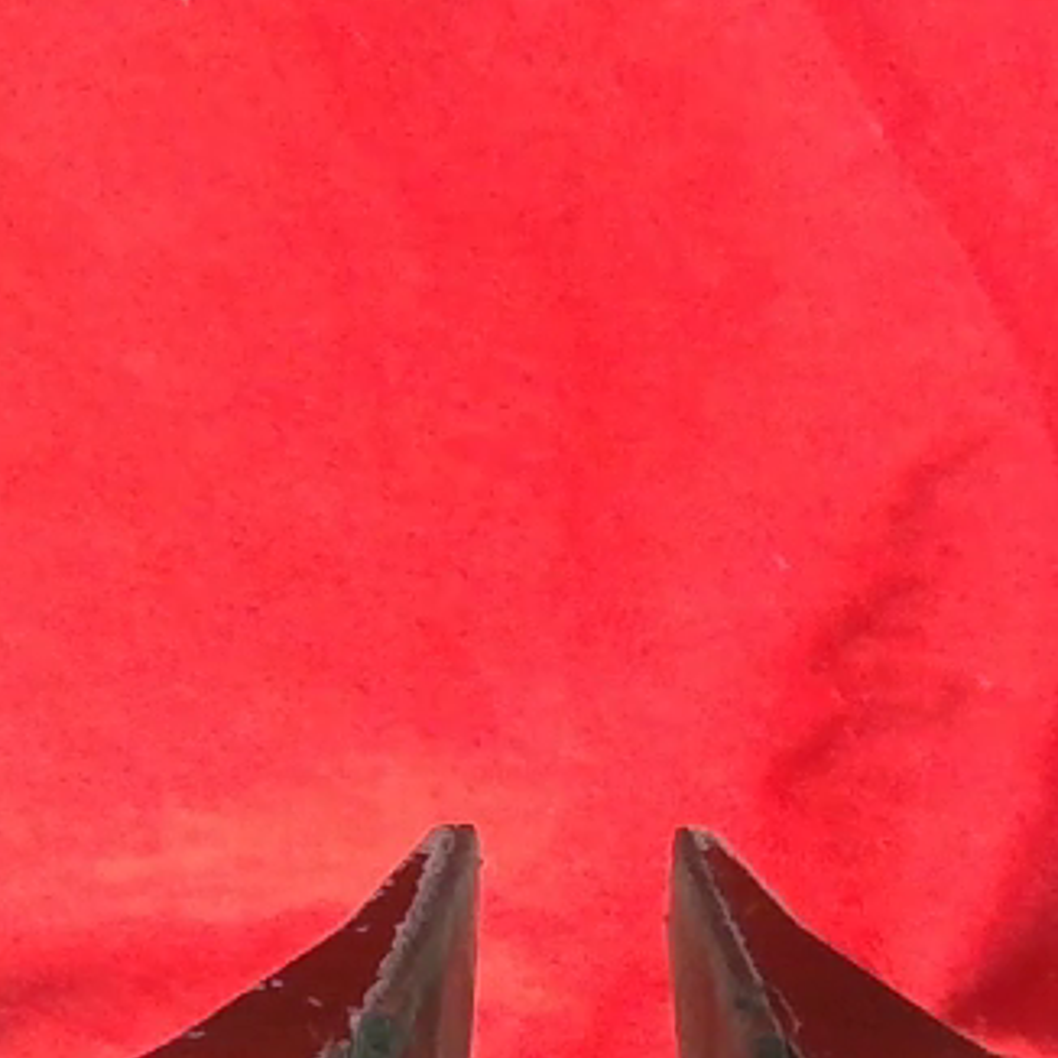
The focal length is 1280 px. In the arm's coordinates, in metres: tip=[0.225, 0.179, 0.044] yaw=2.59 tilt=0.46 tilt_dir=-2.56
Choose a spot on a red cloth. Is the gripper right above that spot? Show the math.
Red cloth: pixel (193, 404)
Spot straight below the gripper: (521, 728)
Gap right in the image ≈ -0.038 m
Gap up in the image ≈ 0.048 m
Image right, in the arm's axes = (cos(yaw), sin(yaw)) = (cos(2.59), sin(2.59)) = (-0.852, 0.524)
Image up, in the arm's axes = (-sin(yaw), cos(yaw)) = (-0.524, -0.852)
Move = gap right * image right + gap up * image up = -0.038 * (-0.852, 0.524) + 0.048 * (-0.524, -0.852) = (0.007, -0.061) m
Goal = tip + move = (0.225, 0.179) + (0.007, -0.061) = (0.232, 0.118) m
Distance to move = sqrt(0.007^2 + (-0.061)^2) = 0.061 m
Lined up (within 0.02 m)? 0.061 >= 0.02, so no
